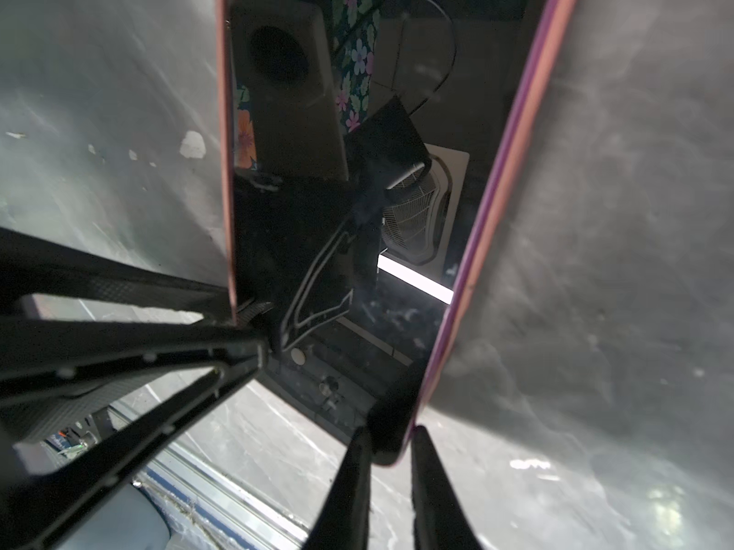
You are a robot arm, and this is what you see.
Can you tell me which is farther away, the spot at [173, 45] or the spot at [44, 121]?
The spot at [44, 121]
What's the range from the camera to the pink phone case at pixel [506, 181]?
About 6.6 cm
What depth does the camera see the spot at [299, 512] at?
About 18.3 cm
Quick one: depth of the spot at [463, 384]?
About 9.5 cm
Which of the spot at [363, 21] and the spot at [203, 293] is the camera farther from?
The spot at [203, 293]
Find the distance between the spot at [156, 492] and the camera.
About 27.5 cm
